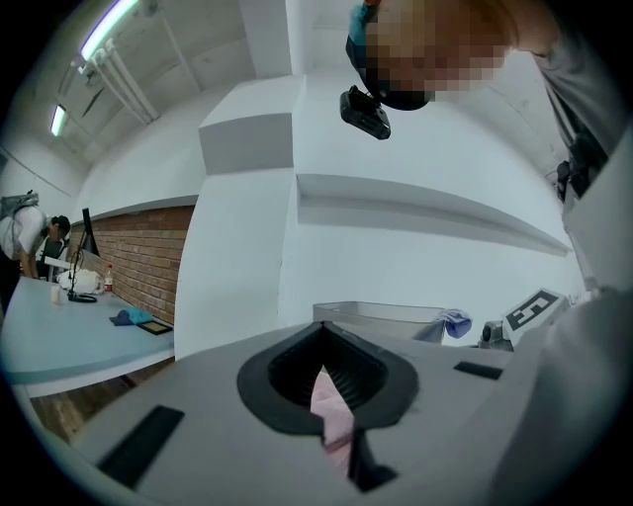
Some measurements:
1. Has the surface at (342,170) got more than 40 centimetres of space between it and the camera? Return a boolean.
True
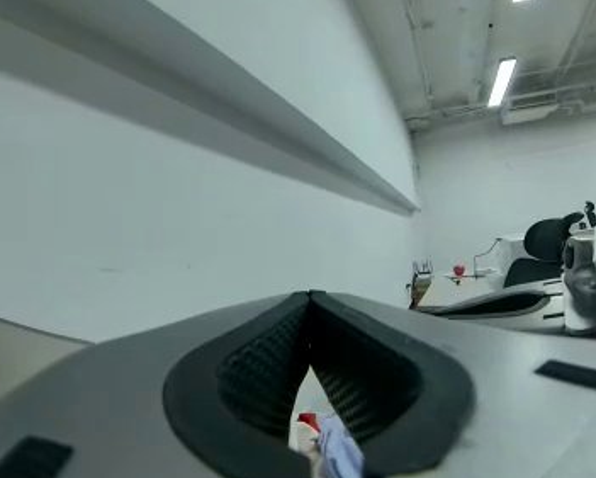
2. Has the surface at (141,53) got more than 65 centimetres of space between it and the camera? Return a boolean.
False
